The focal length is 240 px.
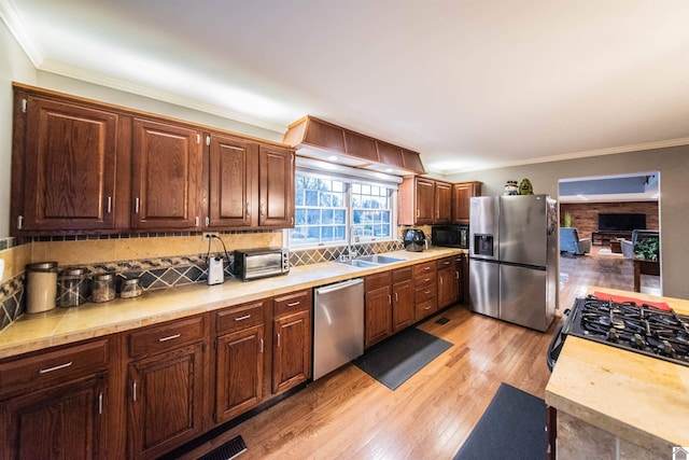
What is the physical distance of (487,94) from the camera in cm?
198

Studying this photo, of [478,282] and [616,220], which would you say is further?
[616,220]

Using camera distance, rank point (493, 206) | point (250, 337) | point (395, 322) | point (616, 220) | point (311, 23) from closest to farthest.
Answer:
point (311, 23), point (250, 337), point (395, 322), point (493, 206), point (616, 220)

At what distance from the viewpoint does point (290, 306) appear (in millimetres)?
1967

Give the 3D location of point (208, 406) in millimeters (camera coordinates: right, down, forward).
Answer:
(-886, 1149, 1587)

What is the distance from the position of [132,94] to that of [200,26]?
99cm

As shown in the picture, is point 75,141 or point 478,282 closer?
point 75,141

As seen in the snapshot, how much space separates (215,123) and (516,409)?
3455 mm

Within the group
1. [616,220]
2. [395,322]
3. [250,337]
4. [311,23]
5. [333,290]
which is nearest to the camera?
[311,23]

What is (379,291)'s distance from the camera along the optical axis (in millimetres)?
2699

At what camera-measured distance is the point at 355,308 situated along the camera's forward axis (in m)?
2.42

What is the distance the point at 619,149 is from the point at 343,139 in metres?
3.74

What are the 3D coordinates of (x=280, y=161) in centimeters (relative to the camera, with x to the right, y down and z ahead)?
(-60, -65, 230)

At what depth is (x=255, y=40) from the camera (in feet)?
4.63

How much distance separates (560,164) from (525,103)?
7.56 feet

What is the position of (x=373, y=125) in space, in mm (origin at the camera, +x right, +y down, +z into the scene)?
(309, -1131, 2643)

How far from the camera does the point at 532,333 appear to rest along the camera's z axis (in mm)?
3139

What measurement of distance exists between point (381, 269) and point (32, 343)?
2428mm

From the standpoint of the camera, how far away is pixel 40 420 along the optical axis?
112cm

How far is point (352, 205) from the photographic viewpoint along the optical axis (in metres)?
3.37

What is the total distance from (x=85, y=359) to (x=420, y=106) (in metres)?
2.83

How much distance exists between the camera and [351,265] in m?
2.98

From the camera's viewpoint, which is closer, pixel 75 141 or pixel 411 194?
pixel 75 141
